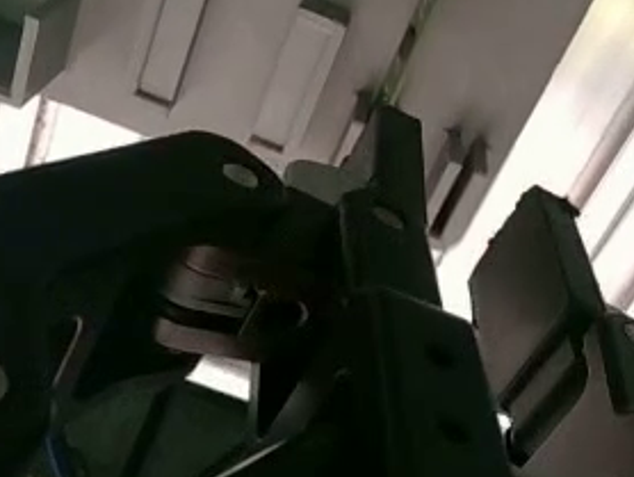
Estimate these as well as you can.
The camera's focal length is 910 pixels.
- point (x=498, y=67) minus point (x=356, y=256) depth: 203 mm
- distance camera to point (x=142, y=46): 316 mm
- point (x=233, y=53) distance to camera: 322 mm
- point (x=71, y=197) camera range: 99 mm
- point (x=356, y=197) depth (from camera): 122 mm
